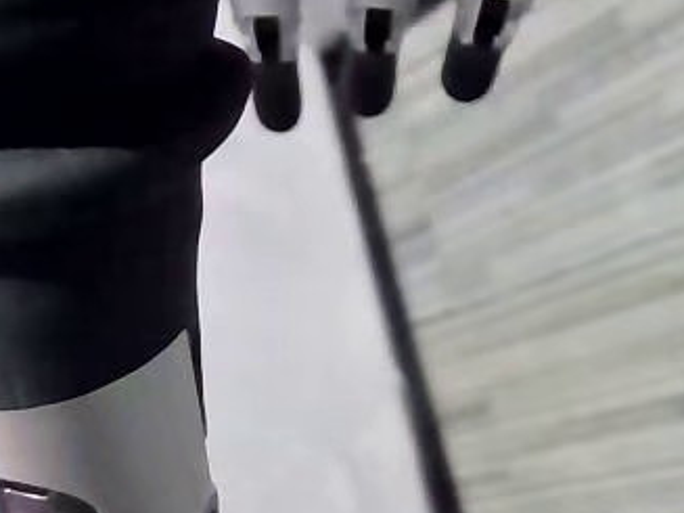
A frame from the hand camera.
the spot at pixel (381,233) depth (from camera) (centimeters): 80
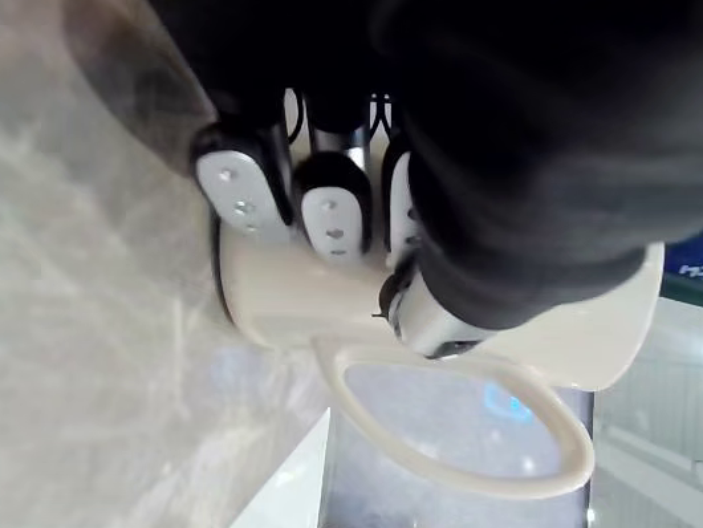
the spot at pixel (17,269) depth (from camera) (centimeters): 7
